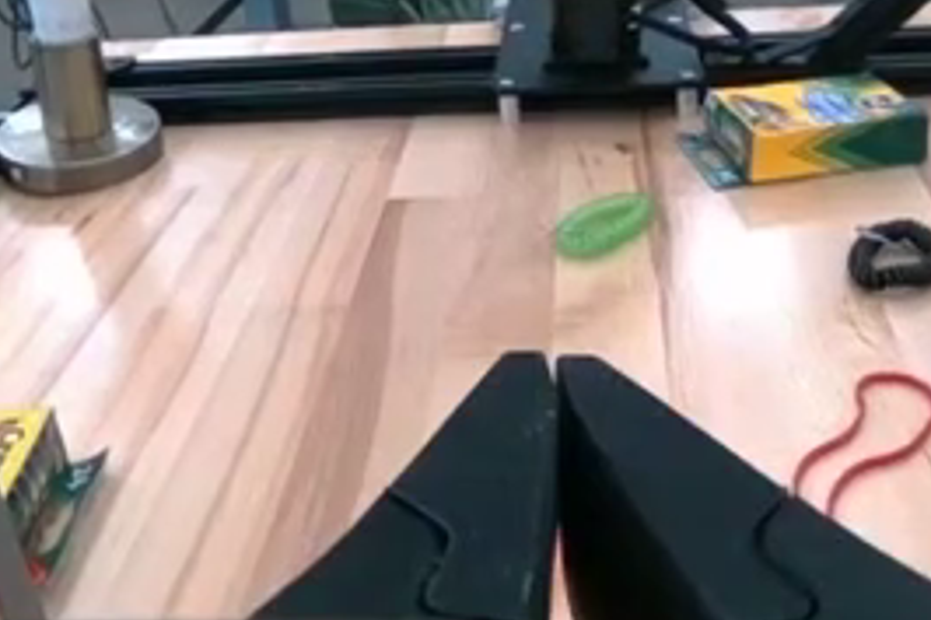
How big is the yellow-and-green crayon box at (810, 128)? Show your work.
True size ≈ 11.2 cm
Edge pixels: (710, 139), (929, 116)
Size in pixels = √((929 − 710)² + (139 − 116)²) = 220 px
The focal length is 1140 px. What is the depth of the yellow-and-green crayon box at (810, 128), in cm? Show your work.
Depth = focal length × true size ÷ size in pixels = 1140 × 11.2 ÷ 220 = 58.0 cm
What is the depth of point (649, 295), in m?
0.50
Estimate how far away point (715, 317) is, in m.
0.48
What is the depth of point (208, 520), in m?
0.39
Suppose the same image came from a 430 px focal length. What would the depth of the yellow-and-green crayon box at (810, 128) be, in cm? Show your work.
Depth = focal length × true size ÷ size in pixels = 430 × 11.2 ÷ 220 = 21.9 cm
